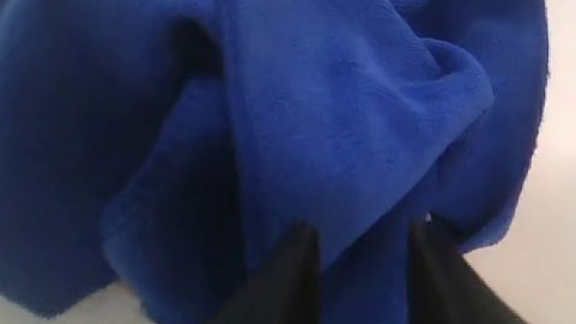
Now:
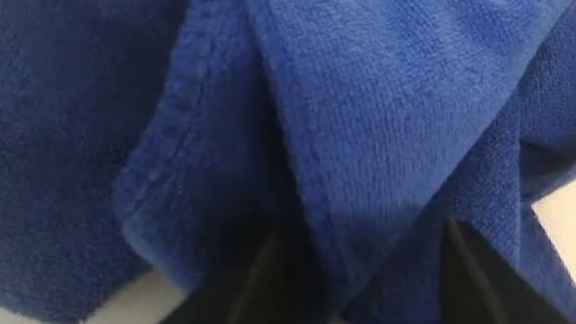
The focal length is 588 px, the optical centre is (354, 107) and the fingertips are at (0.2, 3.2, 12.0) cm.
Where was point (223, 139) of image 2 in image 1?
[190, 189]
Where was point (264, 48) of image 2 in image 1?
[234, 127]
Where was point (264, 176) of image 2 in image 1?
[218, 219]
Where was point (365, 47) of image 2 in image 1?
[310, 135]
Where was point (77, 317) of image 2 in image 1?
[56, 310]
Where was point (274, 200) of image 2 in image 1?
[223, 237]
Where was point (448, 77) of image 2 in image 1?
[371, 164]
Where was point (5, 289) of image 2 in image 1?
[5, 282]
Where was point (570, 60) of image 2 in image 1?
[481, 155]
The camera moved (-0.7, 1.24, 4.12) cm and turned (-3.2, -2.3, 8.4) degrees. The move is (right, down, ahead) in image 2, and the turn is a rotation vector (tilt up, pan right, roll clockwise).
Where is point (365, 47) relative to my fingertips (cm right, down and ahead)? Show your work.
In image 1: (310, 135)
Lens distortion: small
Corrected for the turn = (310, 135) rotated by (3.2, 2.3, -8.4) degrees = (336, 107)
Disparity in y = 107 - 47 = 60 px
Pixels from centre = 107 - 107 = 0 px
Depth = (focal length * move down - pixels from centre * move ahead) / disparity = (588 * 1.24 - 0 * 4.12) / 60 = (729.12 - 0) / 60 = 729.12 / 60 = 12.2 cm
Right of the camera = (x - centre x) * depth / focal length = (365 - 354) * 12.2 / 588 = 0.2 cm
Down from the camera = (y - centre y) * depth / focal length = (47 - 107) * 12.2 / 588 = -1.2 cm
Offset = (right, down, depth) - fingertips = (0.2, -1.2, 12.2) - (0.2, 3.2, 12.0) = (0.0, -4.4, 0.2) cm
If I closed now, would that point be between the fingertips? no
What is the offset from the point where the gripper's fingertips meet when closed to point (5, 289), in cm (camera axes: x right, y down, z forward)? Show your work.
In image 1: (5, 282)
Lens distortion: small
Corrected for the turn = (5, 282) rotated by (3.2, 2.3, -8.4) degrees = (67, 289)
Disparity in x = 67 - 5 = 62 px
Pixels from centre = 67 - 354 = -287 px
Depth = (focal length * move right - pixels from centre * move ahead) / disparity = (588 * (-0.7) - (-287) * 4.12) / 62 = (-411.6 - (-1182.44)) / 62 = 770.84 / 62 = 12.4 cm
Right of the camera = (x - centre x) * depth / focal length = (5 - 354) * 12.4 / 588 = -7.4 cm
Down from the camera = (y - centre y) * depth / focal length = (289 - 107) * 12.4 / 588 = 3.8 cm
Offset = (right, down, depth) - fingertips = (-7.4, 3.8, 12.4) - (0.2, 3.2, 12.0) = (-7.6, 0.6, 0.4) cm
If I closed now, would that point be between the fingertips? no
